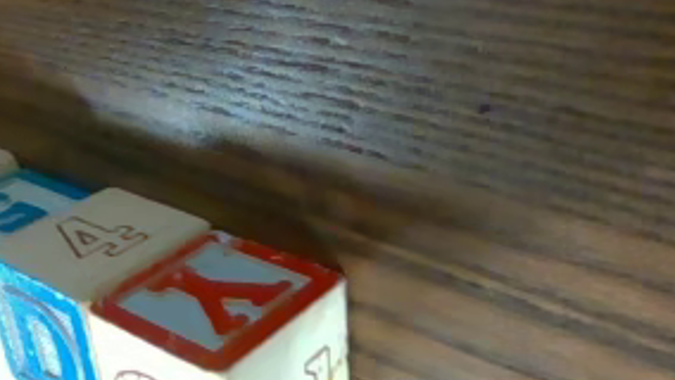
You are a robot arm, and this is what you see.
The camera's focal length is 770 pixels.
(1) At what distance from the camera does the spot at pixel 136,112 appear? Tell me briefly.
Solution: About 14 cm.
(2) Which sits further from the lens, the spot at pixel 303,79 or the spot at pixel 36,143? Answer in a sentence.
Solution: The more distant is the spot at pixel 36,143.
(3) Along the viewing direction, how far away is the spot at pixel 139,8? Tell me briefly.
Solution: Somewhere near 13 cm.
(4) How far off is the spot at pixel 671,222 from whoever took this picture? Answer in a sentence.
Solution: The depth is 9 cm.
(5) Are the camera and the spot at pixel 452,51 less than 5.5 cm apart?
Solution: no
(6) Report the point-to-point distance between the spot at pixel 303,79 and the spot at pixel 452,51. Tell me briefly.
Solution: Best guess: 3 cm.
